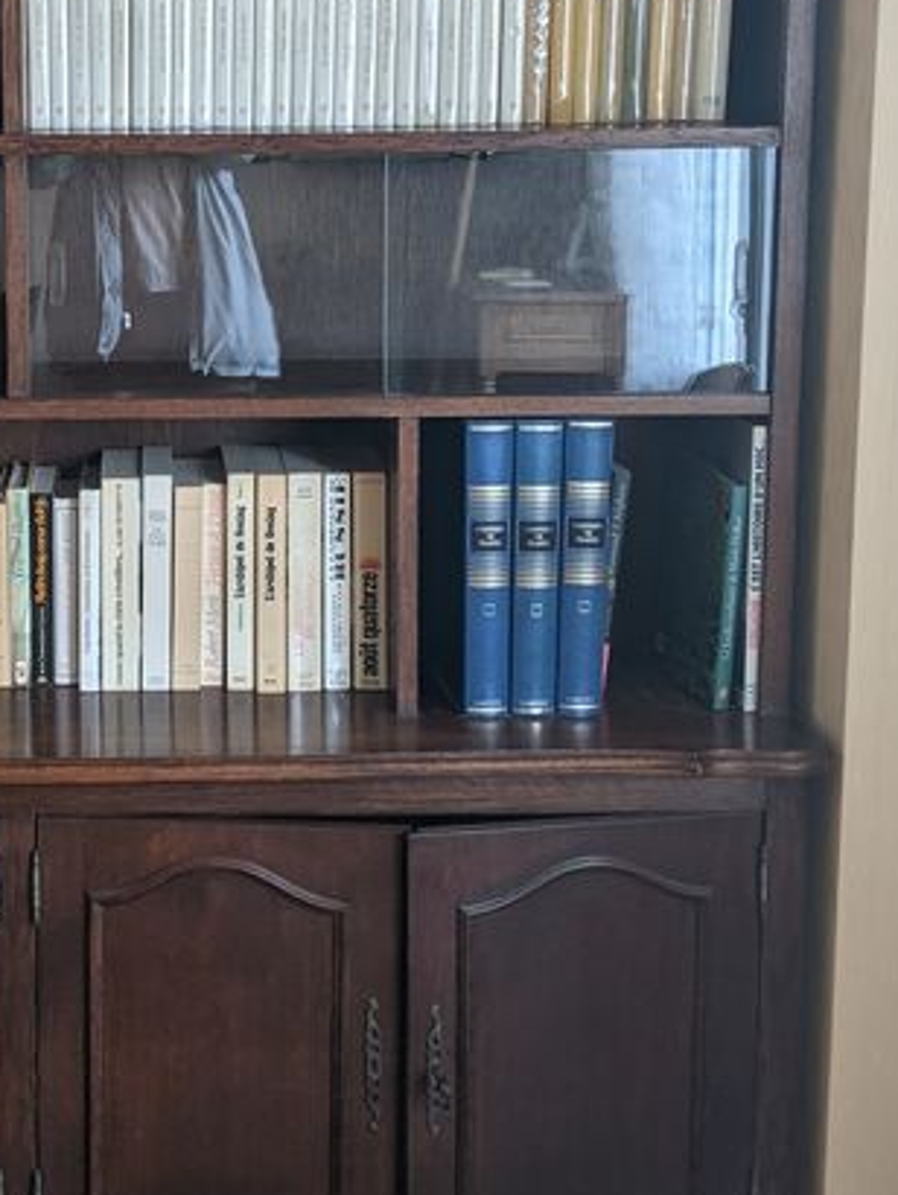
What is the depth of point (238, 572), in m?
2.321
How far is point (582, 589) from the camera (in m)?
2.409
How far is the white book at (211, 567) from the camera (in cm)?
238.9
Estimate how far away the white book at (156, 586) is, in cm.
250.6
